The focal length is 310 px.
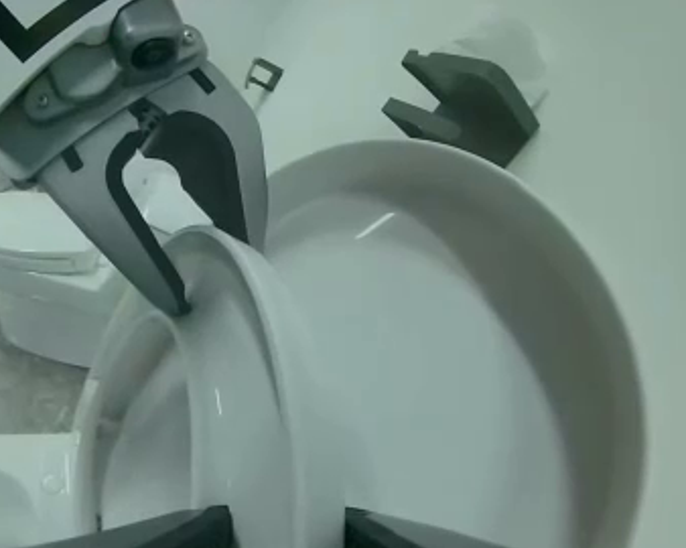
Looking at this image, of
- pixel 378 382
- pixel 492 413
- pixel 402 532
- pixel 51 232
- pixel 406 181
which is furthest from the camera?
pixel 51 232

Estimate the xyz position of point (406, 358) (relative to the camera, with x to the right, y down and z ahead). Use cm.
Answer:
(3.2, 4.0, 14.9)

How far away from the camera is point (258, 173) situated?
0.165 meters

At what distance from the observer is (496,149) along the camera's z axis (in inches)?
13.74

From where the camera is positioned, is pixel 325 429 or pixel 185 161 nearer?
pixel 325 429

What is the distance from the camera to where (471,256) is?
0.484ft

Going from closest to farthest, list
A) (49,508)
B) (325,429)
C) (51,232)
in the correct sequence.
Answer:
(325,429), (49,508), (51,232)

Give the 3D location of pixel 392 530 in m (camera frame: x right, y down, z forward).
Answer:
(0.017, 0.069, 0.067)

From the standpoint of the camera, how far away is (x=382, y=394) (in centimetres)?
14.9

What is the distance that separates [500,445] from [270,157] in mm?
1034

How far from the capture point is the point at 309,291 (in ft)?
0.682

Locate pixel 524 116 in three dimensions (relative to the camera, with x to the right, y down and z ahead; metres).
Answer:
(0.199, -0.176, 0.321)

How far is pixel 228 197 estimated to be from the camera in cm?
15.9

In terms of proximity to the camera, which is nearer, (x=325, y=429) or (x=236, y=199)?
(x=325, y=429)

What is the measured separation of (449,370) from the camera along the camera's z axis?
134 mm

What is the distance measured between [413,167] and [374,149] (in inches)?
0.97

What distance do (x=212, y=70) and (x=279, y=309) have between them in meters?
0.130

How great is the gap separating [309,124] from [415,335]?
817 millimetres

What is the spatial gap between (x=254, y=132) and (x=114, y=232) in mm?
89

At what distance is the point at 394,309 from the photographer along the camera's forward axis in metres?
0.165

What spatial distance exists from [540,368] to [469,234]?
0.068m

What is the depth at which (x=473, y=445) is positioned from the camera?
11.2cm

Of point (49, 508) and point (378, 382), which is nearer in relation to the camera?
point (378, 382)
